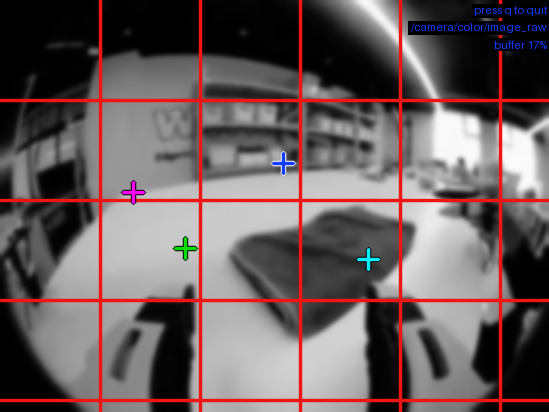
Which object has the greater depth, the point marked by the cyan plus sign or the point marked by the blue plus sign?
The point marked by the blue plus sign
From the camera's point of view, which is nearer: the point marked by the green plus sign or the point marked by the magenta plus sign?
The point marked by the green plus sign
